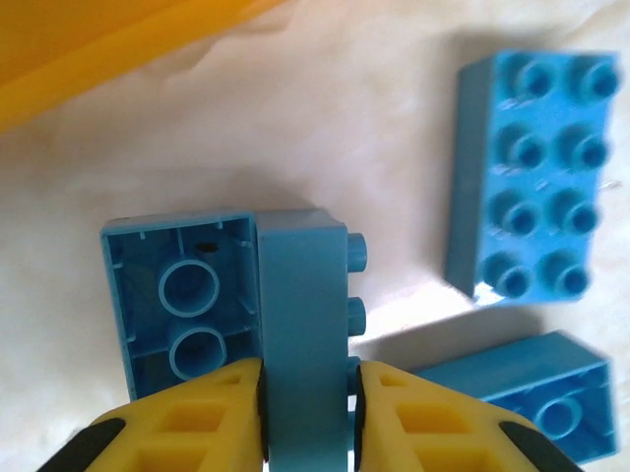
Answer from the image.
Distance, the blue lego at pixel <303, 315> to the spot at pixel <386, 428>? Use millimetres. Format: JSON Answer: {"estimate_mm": 27}
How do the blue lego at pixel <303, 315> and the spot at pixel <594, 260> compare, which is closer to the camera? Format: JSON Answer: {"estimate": "blue lego at pixel <303, 315>"}
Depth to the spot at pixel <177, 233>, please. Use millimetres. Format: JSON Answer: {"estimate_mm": 96}
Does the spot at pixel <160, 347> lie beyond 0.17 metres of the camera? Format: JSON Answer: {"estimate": false}
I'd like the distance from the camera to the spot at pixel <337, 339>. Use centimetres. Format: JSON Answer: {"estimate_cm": 8.3}
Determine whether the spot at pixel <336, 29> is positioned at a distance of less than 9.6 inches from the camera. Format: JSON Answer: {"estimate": true}
